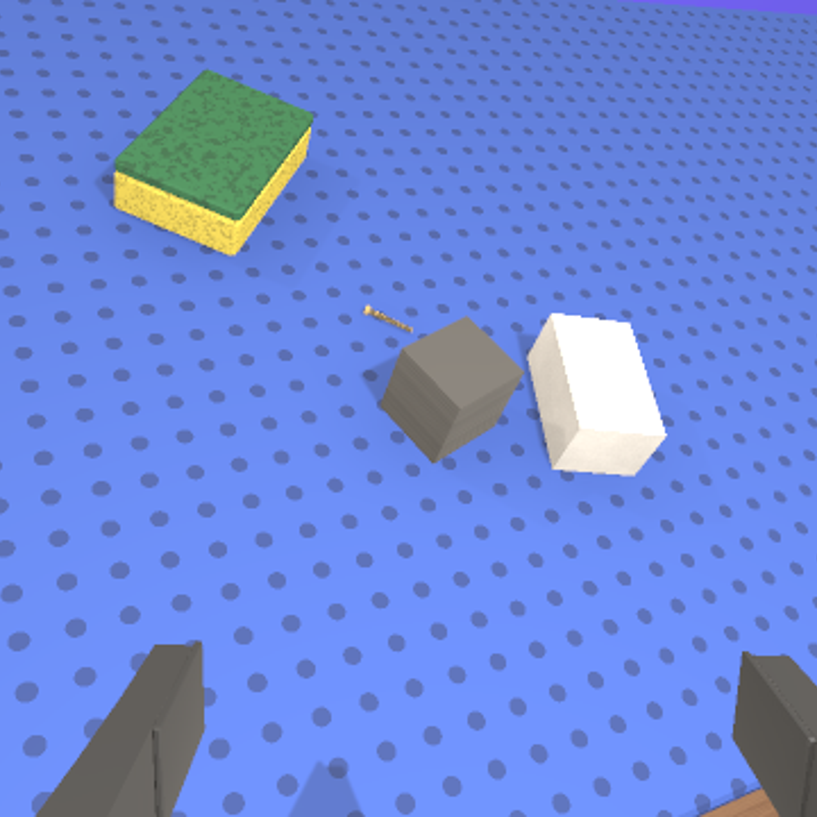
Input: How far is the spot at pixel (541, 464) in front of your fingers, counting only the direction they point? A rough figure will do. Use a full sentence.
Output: Ignoring sideways offset, the spot at pixel (541, 464) is ahead of the fingertips along the approach axis by 0.23 metres.
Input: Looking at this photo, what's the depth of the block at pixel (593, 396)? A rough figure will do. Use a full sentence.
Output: The z-distance from the camera to the block at pixel (593, 396) is 0.38 metres.
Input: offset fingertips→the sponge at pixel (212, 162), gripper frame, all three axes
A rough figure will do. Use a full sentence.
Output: My fingers reach the sponge at pixel (212, 162) once I move 0.10 metres left, 0.10 metres up and 0.29 metres forward.
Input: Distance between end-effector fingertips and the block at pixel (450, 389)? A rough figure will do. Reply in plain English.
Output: Straight-line range from the fingertips to the block at pixel (450, 389): 0.20 metres.
